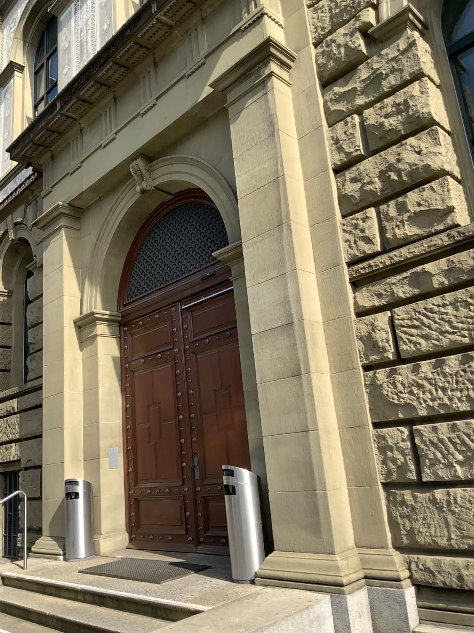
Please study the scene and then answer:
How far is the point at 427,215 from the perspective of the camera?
461 centimetres

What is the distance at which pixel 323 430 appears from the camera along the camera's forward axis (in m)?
4.66

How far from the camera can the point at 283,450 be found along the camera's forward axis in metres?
4.94

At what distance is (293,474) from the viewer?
4824 mm

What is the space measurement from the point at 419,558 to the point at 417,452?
81 cm

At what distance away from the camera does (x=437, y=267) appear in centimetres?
446

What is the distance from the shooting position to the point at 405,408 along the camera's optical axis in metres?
4.43

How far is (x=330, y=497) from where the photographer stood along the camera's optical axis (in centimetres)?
447

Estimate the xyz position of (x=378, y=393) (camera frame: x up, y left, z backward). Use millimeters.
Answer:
(-732, -1245, -4625)

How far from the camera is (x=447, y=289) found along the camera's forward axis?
435 centimetres

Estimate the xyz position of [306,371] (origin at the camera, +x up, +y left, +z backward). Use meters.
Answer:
(-0.57, -0.65, -4.89)

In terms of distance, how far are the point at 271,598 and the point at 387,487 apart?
1.31 m

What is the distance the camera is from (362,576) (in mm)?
4344

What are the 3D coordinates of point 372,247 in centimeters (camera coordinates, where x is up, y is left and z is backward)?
(59, -129, -497)
